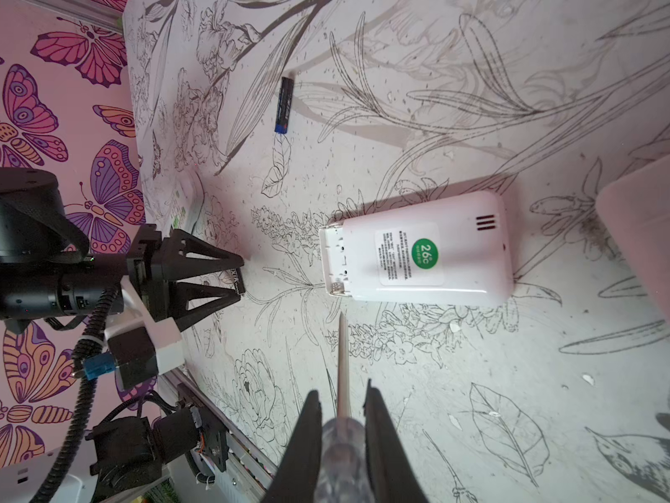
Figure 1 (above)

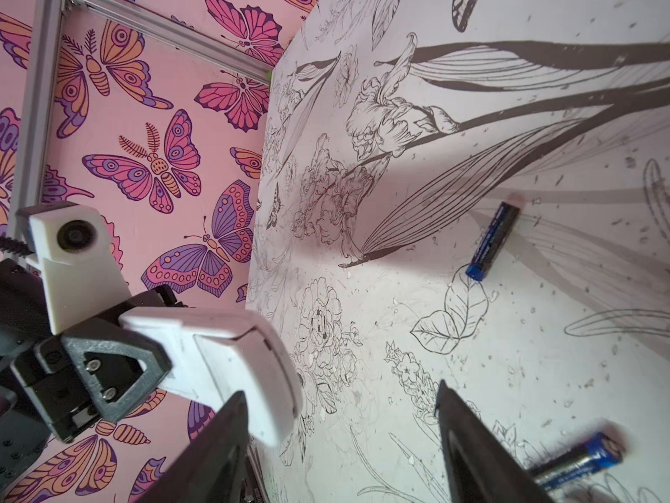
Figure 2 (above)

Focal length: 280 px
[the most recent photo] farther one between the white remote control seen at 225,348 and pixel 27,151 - pixel 27,151
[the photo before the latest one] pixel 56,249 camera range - 0.259 metres
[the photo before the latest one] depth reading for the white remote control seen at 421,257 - 0.154 metres
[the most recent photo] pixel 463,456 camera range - 0.076 metres
